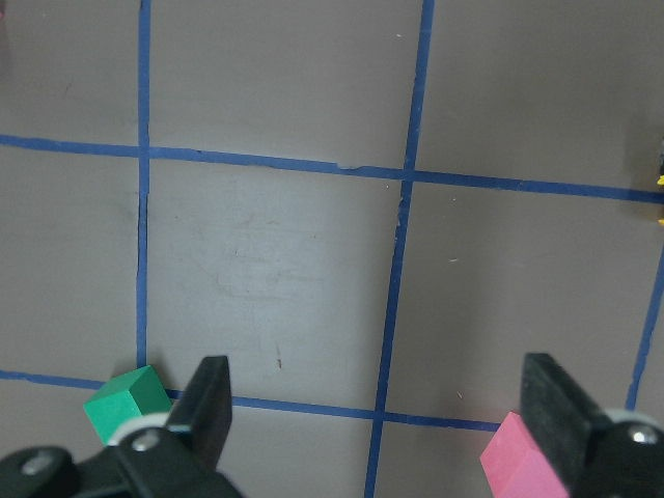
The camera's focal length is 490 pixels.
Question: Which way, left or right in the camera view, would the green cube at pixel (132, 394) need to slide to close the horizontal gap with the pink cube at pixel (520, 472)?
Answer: right

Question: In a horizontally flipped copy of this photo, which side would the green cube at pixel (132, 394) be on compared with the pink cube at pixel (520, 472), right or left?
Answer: right

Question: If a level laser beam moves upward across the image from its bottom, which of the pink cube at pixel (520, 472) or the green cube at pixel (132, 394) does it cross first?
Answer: the pink cube

